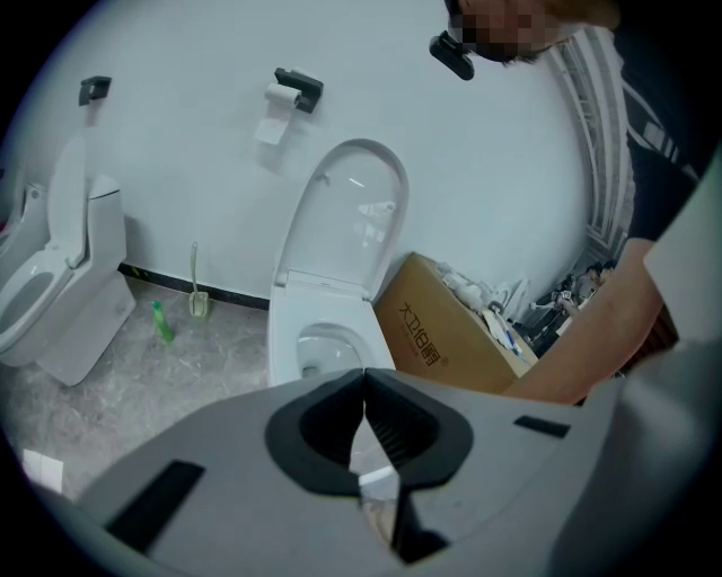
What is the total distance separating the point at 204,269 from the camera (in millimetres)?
708

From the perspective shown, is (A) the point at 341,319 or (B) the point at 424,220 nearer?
(A) the point at 341,319

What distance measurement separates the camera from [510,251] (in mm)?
1131

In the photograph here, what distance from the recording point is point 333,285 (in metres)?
0.615

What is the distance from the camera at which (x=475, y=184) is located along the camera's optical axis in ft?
2.407

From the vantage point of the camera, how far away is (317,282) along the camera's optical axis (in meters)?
0.583

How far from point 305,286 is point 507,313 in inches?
79.97

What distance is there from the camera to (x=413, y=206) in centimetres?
77.0

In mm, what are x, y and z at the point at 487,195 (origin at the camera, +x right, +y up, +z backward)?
(745, 543, -788)

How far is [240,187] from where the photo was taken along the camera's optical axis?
1.808ft

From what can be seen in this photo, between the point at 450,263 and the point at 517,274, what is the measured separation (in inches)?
40.62

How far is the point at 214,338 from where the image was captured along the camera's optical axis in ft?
2.211

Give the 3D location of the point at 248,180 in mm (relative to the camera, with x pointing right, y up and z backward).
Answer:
(-448, 431, -545)

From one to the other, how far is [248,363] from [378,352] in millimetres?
619

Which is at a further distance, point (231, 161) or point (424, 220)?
point (424, 220)

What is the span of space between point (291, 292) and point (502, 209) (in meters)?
1.309

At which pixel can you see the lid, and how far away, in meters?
(351, 213), 0.539 meters

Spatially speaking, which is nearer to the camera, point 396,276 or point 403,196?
point 403,196
